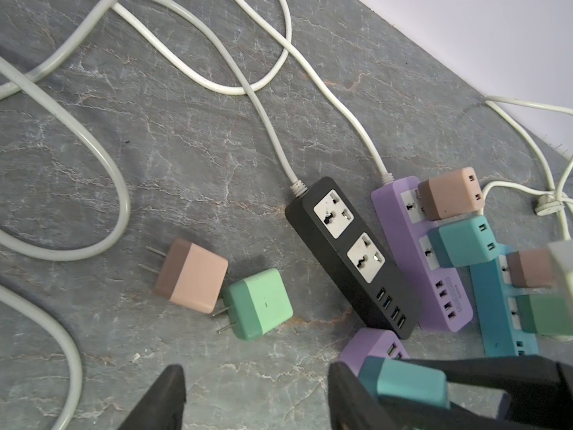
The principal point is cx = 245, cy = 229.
Question: Where is the green plug located with respect to the camera? Answer as x, y, z in cm, with axes x right, y down, z forward.
Answer: [0.5, 5.4, 20.8]

Question: Assuming the axes x right, y down, z forward, what is the location of the black strip in cm relative to the camera?
Answer: [8.8, 2.6, 24.6]

